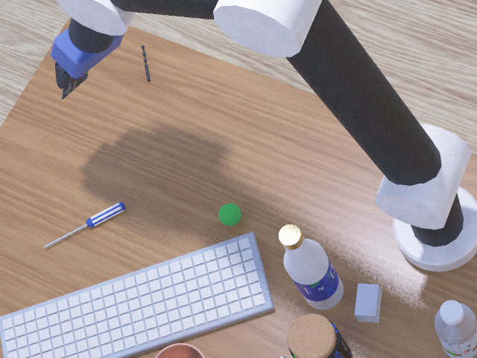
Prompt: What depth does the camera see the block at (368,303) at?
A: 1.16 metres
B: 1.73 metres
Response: B: 1.73 metres

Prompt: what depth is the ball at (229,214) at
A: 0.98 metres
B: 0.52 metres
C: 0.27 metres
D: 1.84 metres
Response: D: 1.84 metres

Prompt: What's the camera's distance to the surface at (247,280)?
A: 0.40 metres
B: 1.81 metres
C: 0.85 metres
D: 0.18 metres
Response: B: 1.81 metres

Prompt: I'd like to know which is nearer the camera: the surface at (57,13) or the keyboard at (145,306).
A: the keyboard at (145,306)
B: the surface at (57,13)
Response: A: the keyboard at (145,306)

